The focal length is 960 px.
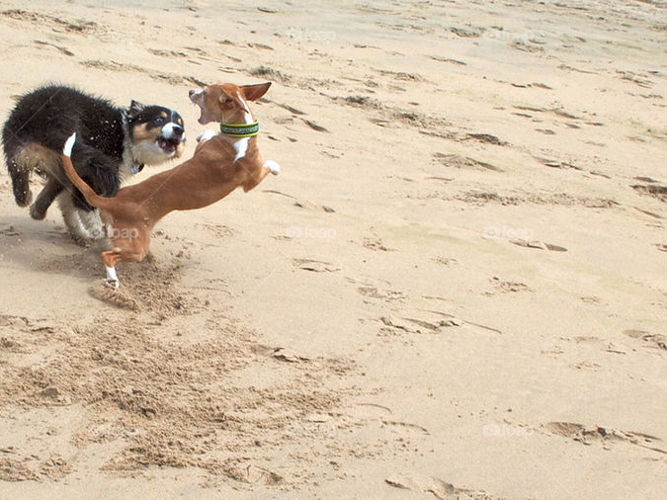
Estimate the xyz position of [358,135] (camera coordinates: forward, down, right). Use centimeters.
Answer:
(746, -89, 19)

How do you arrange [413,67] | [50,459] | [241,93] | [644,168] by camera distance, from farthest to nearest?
[413,67], [644,168], [241,93], [50,459]

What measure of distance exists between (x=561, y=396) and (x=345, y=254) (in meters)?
1.62

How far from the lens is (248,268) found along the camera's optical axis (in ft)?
16.5

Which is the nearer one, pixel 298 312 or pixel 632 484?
pixel 632 484

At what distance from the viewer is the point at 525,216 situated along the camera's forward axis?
6.47 m

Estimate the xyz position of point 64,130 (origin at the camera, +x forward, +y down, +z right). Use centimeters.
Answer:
(475, -60, -135)

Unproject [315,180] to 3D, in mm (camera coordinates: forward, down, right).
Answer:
(6522, -474, -122)

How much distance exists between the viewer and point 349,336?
14.6 ft

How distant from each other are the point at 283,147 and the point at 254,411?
3.49 metres

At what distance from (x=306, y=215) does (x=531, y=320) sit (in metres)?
1.63

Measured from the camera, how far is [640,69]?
1059 centimetres

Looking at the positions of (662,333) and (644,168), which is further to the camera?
(644,168)

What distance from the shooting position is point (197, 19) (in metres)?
9.86

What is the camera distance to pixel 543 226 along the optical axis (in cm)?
635

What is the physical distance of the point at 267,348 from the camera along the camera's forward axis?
4.25m

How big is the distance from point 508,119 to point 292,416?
207 inches

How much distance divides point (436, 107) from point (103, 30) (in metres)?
3.18

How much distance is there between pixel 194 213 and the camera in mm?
5675

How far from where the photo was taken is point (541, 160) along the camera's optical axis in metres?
7.58

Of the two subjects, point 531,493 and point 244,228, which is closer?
point 531,493

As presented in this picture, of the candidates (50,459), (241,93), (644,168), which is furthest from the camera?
(644,168)

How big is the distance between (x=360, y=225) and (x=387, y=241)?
0.86ft
